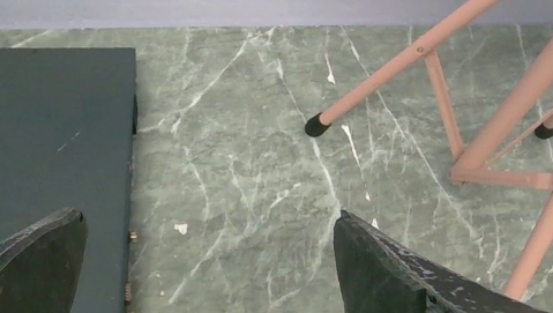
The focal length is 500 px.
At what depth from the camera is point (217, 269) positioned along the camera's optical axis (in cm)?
42.4

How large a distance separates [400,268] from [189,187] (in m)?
0.382

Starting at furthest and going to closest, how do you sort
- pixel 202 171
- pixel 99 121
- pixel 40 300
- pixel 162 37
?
pixel 162 37
pixel 202 171
pixel 99 121
pixel 40 300

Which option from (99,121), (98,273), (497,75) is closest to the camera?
(98,273)

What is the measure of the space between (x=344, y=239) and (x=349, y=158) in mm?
382

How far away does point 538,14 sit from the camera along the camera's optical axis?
2.260 ft

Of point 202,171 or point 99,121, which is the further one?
point 202,171

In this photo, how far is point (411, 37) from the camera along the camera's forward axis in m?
0.642

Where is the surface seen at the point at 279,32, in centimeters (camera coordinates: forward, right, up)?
(61.3, 0.3, 15.0)

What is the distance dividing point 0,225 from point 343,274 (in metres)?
0.328

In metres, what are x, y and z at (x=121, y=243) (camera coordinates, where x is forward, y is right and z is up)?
(0.379, -0.121, -0.068)

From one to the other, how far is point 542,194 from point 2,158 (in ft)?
1.690

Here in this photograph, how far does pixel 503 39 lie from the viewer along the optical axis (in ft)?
2.185

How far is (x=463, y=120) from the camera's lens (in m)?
0.571

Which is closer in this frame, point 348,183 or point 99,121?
point 99,121

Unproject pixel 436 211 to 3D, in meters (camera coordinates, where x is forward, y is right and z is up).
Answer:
(0.494, 0.153, -0.053)

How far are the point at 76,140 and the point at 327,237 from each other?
24.1 cm

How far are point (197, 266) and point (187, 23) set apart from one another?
312mm

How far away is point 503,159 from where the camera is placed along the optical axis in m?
0.546

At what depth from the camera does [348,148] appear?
20.60 inches

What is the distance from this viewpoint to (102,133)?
1.426 ft

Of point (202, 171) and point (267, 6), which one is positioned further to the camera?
point (267, 6)

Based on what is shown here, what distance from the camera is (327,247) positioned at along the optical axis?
1.485 feet
